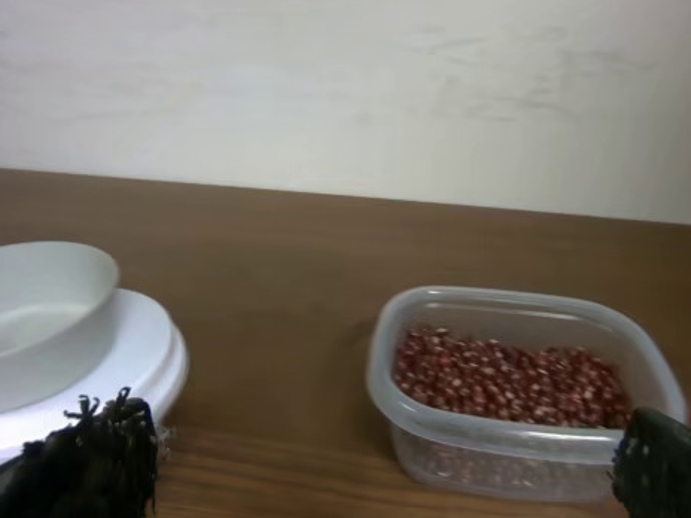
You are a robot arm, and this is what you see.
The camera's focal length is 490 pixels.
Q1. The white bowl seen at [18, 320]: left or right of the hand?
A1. left

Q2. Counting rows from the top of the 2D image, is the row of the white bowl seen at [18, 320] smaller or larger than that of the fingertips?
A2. smaller

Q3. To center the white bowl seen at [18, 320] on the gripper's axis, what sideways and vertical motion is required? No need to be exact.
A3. left by 25 centimeters; down by 10 centimeters

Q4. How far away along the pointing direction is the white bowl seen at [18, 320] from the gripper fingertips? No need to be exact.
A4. 19 centimeters

